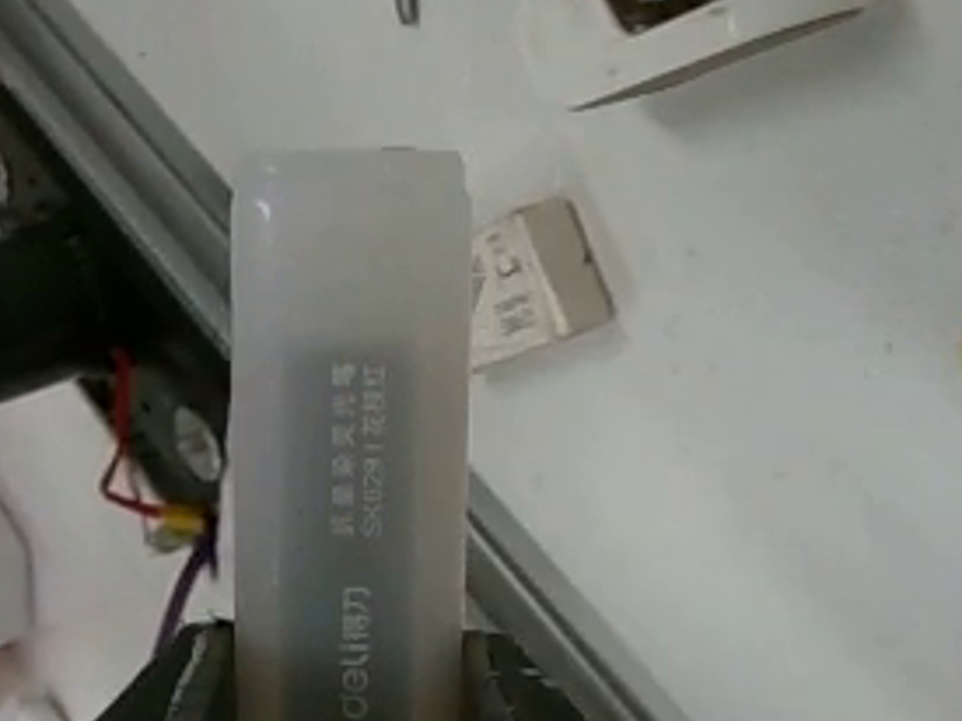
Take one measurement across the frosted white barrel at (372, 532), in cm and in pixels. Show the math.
Physical span ≈ 2.3 cm
Edges: (232, 532), (463, 532)
Span in the image = 463 − 232 = 231 px
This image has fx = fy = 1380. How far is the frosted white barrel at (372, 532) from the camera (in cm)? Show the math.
Depth = focal length × physical span ÷ span in the image = 1380 × 2.3 ÷ 231 = 13.7 cm
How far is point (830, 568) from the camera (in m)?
0.276
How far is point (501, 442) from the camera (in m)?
0.359
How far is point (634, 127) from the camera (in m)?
0.280
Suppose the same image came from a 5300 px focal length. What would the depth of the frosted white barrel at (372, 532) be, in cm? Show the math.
Depth = focal length × physical span ÷ span in the image = 5300 × 2.3 ÷ 231 = 52.8 cm
